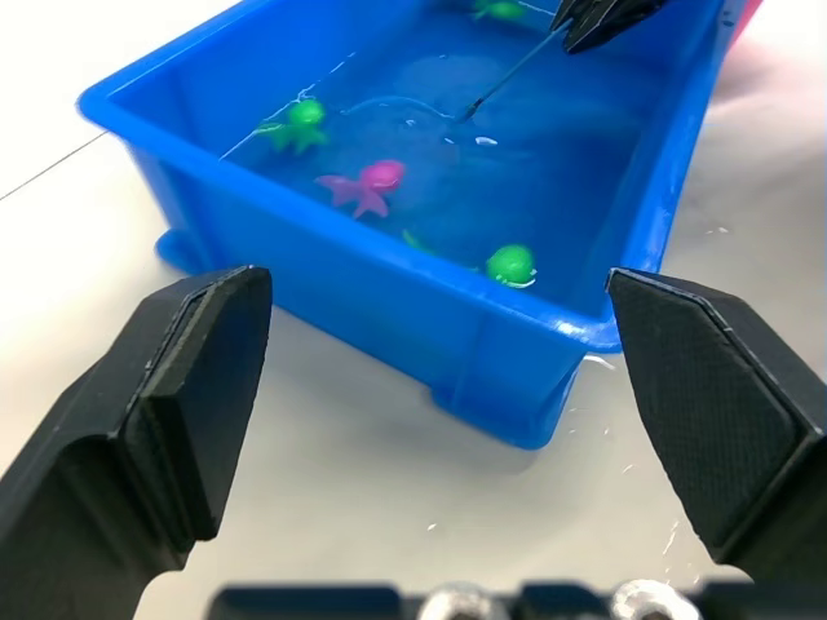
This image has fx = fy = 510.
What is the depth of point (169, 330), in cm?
6.6
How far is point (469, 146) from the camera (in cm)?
26.2
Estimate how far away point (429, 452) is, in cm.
19.0
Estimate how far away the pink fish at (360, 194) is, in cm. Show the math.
True size ≈ 3.3 cm
Edge pixels: (332, 202), (399, 184)
Apparent size = √((399 − 332)² + (202 − 184)²) = 69 px
Distance from the camera = focal length × true size / apparent size = 510 × 3.3 / 69 = 24.4 cm
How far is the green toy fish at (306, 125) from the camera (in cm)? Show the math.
True size ≈ 3.0 cm
Edge pixels: (273, 142), (324, 117)
Apparent size = √((324 − 273)² + (142 − 117)²) = 57 px
Distance from the camera = focal length × true size / apparent size = 510 × 3.0 / 57 = 26.8 cm
